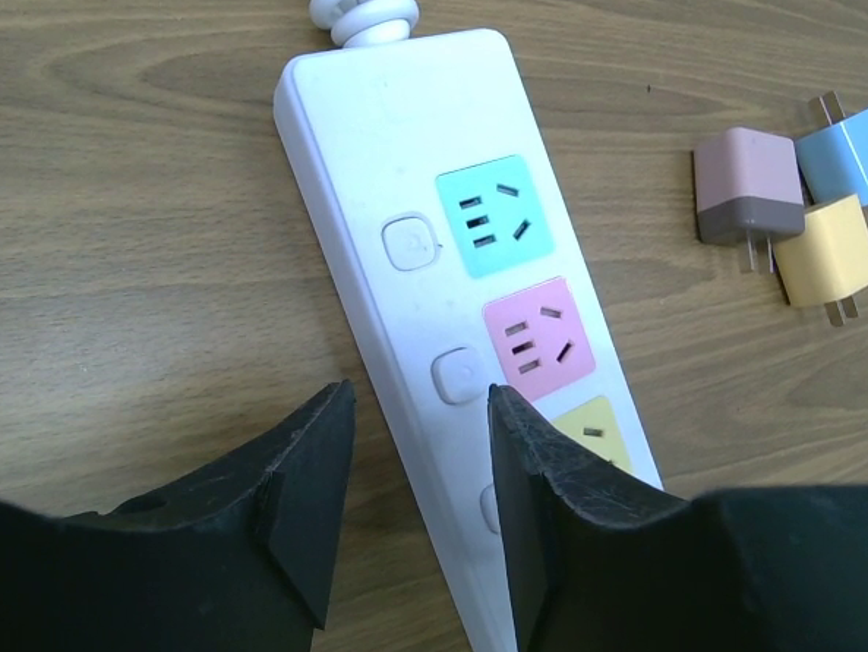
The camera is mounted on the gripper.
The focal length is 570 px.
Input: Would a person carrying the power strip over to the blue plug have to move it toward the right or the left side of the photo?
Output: Right
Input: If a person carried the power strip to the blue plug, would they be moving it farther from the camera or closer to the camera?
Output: Farther
